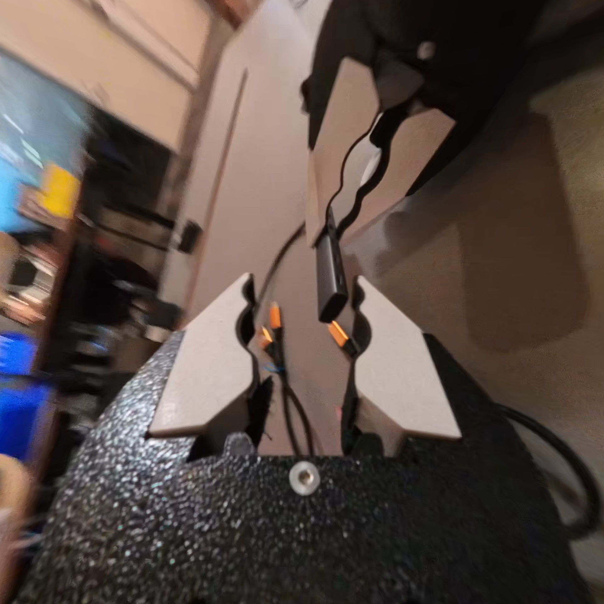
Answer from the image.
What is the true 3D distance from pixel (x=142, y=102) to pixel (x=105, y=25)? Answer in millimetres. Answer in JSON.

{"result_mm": 748}

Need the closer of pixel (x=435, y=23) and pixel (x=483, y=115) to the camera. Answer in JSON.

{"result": "pixel (x=435, y=23)"}

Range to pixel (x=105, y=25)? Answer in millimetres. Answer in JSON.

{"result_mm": 2932}

